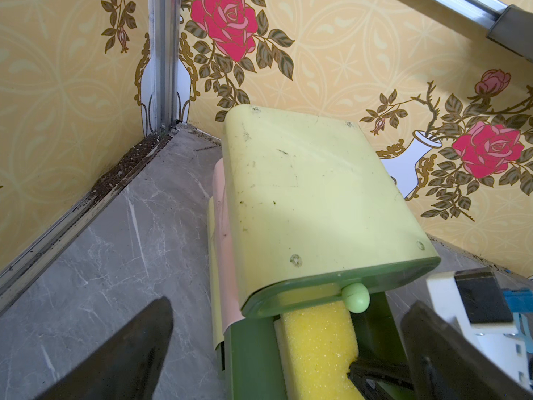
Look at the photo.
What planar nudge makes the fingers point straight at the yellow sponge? right by 1.4 inches, then down by 6.4 inches
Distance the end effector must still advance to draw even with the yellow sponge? 3.4 inches
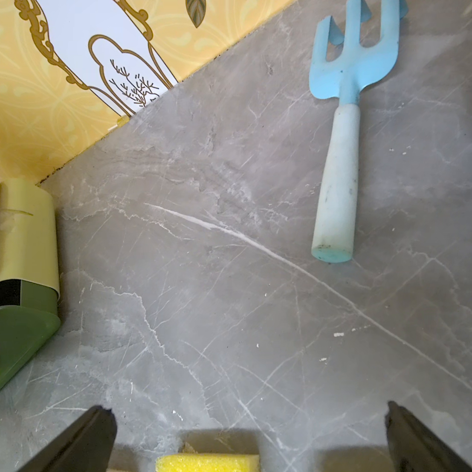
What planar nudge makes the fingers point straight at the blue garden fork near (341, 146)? right by 2.6 inches, then up by 2.5 inches
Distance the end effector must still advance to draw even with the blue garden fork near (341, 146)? 5.7 inches
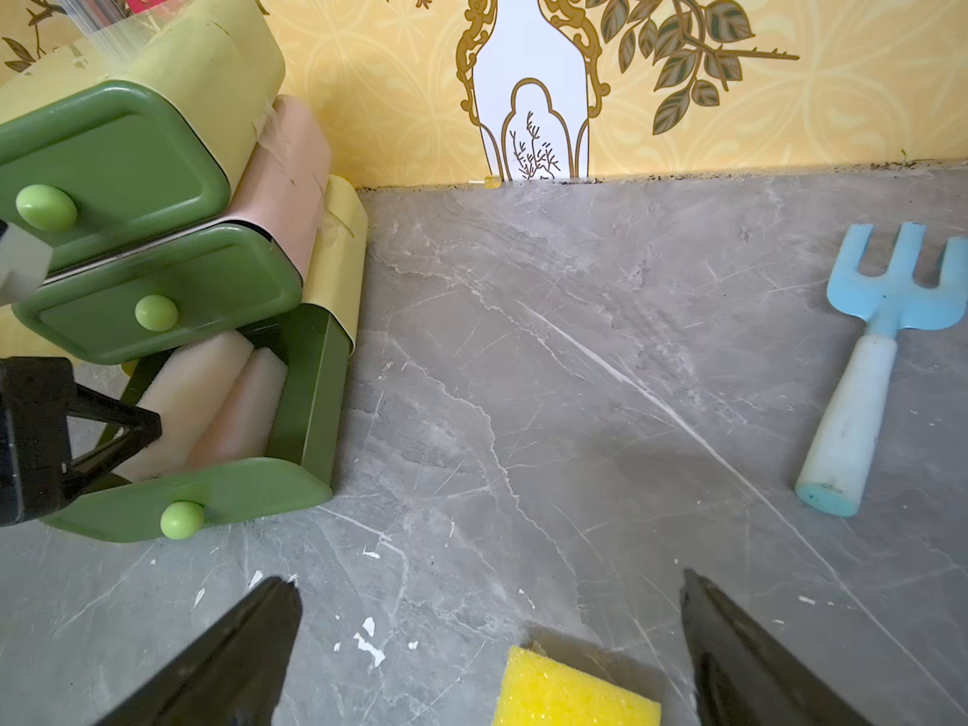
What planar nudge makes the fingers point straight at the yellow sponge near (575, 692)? right by 1.7 inches, then down by 4.8 inches
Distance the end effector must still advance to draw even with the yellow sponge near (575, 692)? 1.7 inches
